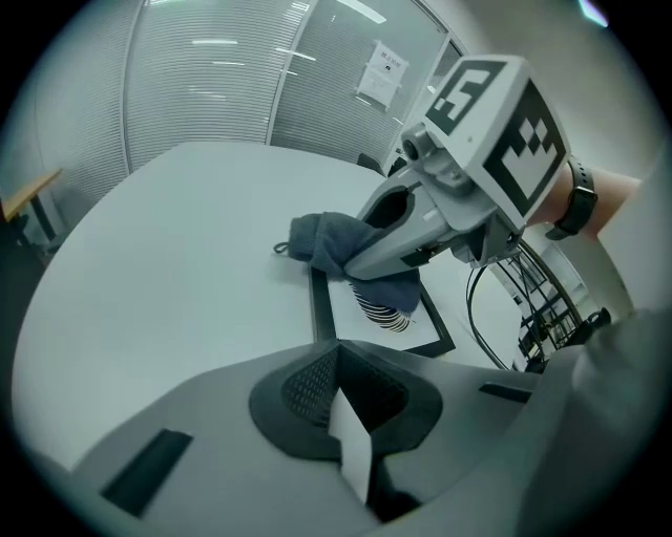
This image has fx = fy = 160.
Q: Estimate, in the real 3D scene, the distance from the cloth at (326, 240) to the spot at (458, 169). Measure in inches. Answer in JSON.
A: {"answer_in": 4.2}
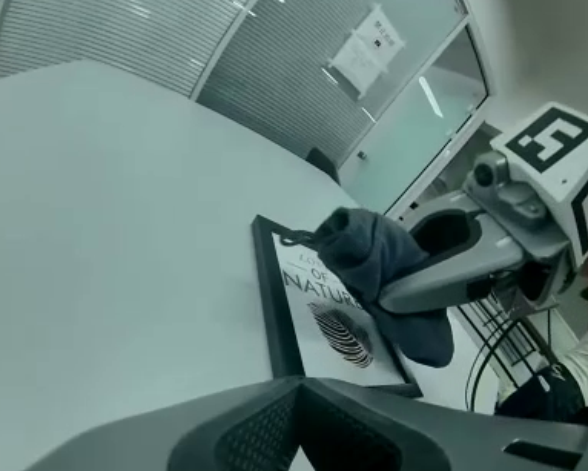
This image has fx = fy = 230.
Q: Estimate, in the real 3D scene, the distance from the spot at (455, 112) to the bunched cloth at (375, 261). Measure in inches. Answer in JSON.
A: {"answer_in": 108.1}
